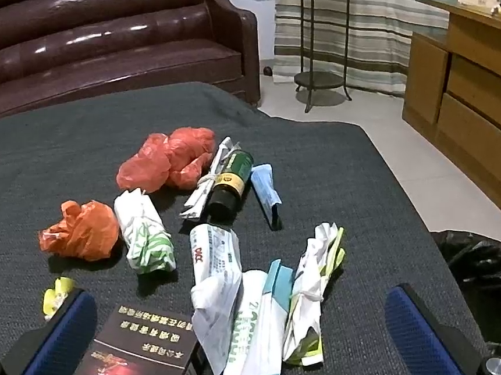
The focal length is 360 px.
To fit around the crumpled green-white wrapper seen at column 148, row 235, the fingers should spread 1.1 in.
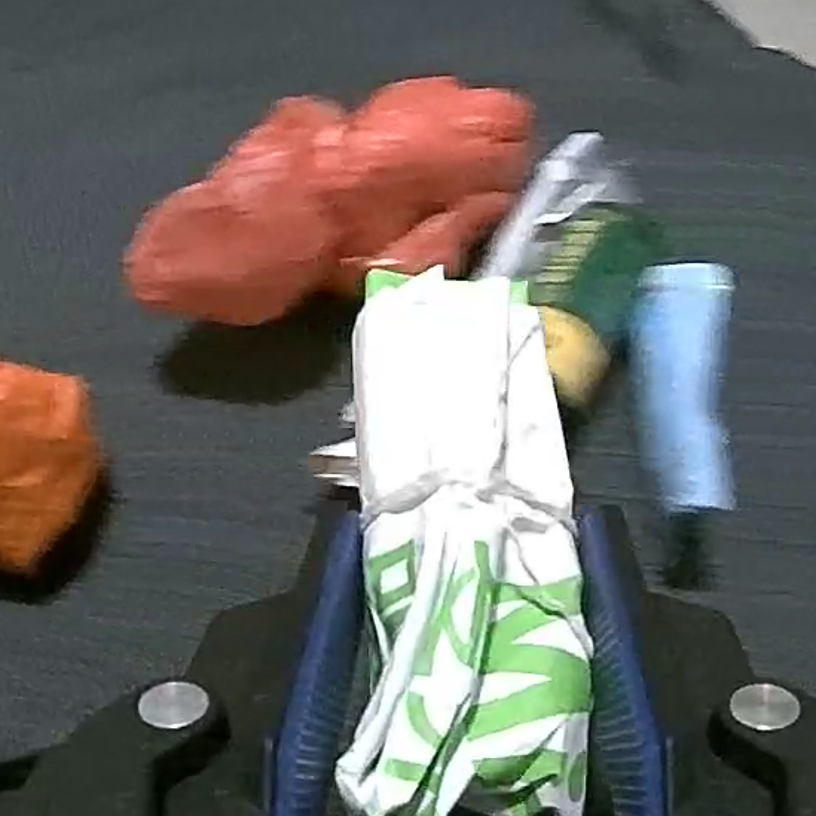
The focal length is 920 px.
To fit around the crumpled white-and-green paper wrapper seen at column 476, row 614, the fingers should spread 1.0 in.
